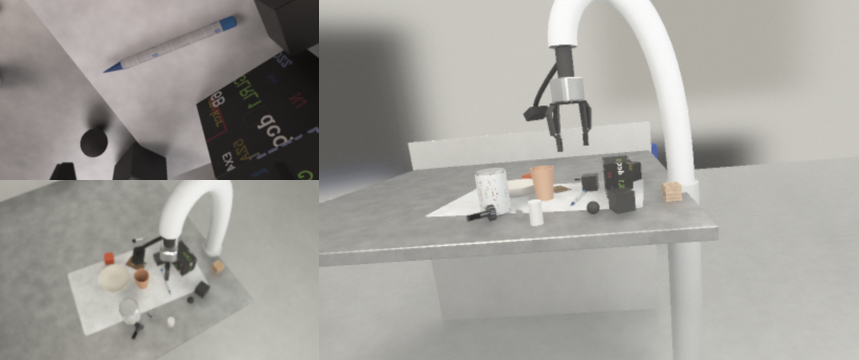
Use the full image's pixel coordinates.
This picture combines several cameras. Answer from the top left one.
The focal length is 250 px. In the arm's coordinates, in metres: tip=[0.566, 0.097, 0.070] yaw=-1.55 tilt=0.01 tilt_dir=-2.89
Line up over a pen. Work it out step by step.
Pen: pixel (175, 43)
Going straight down, the gripper lands at: (162, 55)
Gap right in the image ≈ 0.011 m
Gap up in the image ≈ 0.012 m
Image right, in the arm's axes = (cos(yaw), sin(yaw)) = (cos(-1.55), sin(-1.55)) = (0.021, -1.000)
Image up, in the arm's axes = (-sin(yaw), cos(yaw)) = (1.000, 0.021)
Move = gap right · image right + gap up · image up = 0.011 · (0.021, -1.000) + 0.012 · (1.000, 0.021) = (0.012, -0.011) m
Target = tip + move = (0.566, 0.097) + (0.012, -0.011) = (0.578, 0.086) m
Distance to move = √(0.012² + (-0.011)²) = 0.016 m
Already lined up (within 0.02 m)? 0.016 < 0.02, so yes
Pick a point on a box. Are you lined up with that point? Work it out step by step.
Box: pixel (279, 127)
Going straight down, the gripper lands at: (162, 55)
Gap right in the image ≈ 0.084 m
Gap up in the image ≈ -0.027 m
Image right, in the arm's axes = (cos(yaw), sin(yaw)) = (cos(-1.55), sin(-1.55)) = (0.021, -1.000)
Image up, in the arm's axes = (-sin(yaw), cos(yaw)) = (1.000, 0.021)
Move = gap right · image right + gap up · image up = 0.084 · (0.021, -1.000) + (-0.027) · (1.000, 0.021) = (-0.025, -0.085) m
Target = tip + move = (0.566, 0.097) + (-0.025, -0.085) = (0.541, 0.012) m
Distance to move = √((-0.025)² + (-0.085)²) = 0.089 m
Lined up (within 0.02 m)? 0.089 ≥ 0.02, so no
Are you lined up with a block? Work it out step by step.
Block: pixel (139, 177)
Going straight down, the gripper lands at: (162, 55)
Gap right in the image ≈ -0.025 m
Gap up in the image ≈ -0.125 m
Image right, in the arm's axes = (cos(yaw), sin(yaw)) = (cos(-1.55), sin(-1.55)) = (0.021, -1.000)
Image up, in the arm's axes = (-sin(yaw), cos(yaw)) = (1.000, 0.021)
Move = gap right · image right + gap up · image up = -0.025 · (0.021, -1.000) + (-0.125) · (1.000, 0.021) = (-0.126, 0.022) m
Target = tip + move = (0.566, 0.097) + (-0.126, 0.022) = (0.440, 0.119) m
Distance to move = √((-0.126)² + 0.022²) = 0.128 m
Lined up (within 0.02 m)? 0.128 ≥ 0.02, so no
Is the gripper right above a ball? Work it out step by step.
Ball: pixel (93, 142)
Going straight down, the gripper lands at: (162, 55)
Gap right in the image ≈ -0.073 m
Gap up in the image ≈ -0.096 m
Image right, in the arm's axes = (cos(yaw), sin(yaw)) = (cos(-1.55), sin(-1.55)) = (0.021, -1.000)
Image up, in the arm's axes = (-sin(yaw), cos(yaw)) = (1.000, 0.021)
Move = gap right · image right + gap up · image up = -0.073 · (0.021, -1.000) + (-0.096) · (1.000, 0.021) = (-0.098, 0.071) m
Target = tip + move = (0.566, 0.097) + (-0.098, 0.071) = (0.468, 0.168) m
Distance to move = √((-0.098)² + 0.071²) = 0.121 m
Lined up (within 0.02 m)? 0.121 ≥ 0.02, so no
